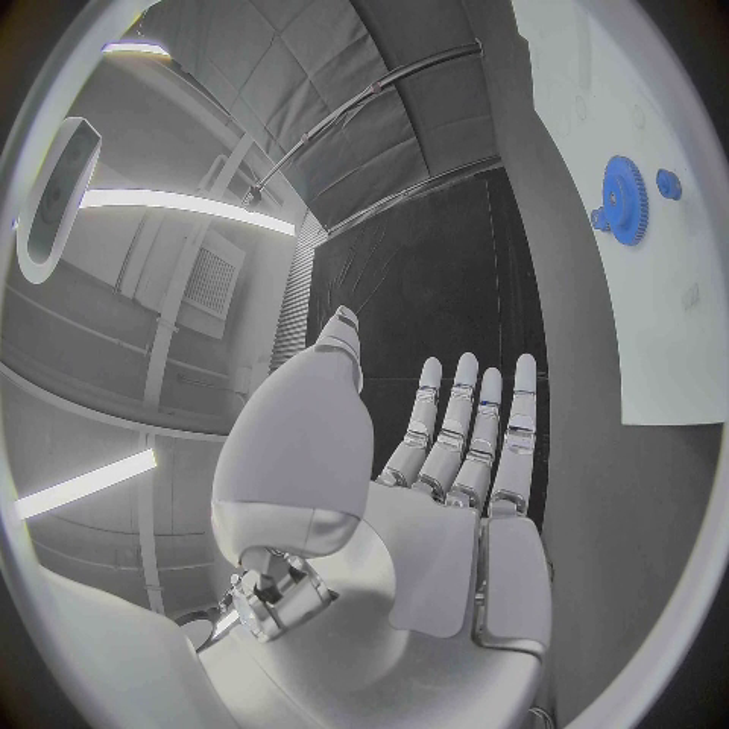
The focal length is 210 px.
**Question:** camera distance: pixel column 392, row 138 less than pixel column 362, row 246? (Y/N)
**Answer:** Y

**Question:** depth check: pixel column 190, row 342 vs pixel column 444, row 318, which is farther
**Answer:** Pixel column 190, row 342

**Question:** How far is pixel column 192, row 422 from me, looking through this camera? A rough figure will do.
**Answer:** 1328 mm

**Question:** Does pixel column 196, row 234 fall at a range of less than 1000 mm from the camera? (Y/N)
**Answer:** N

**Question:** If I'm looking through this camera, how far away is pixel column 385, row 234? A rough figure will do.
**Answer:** 1059 mm

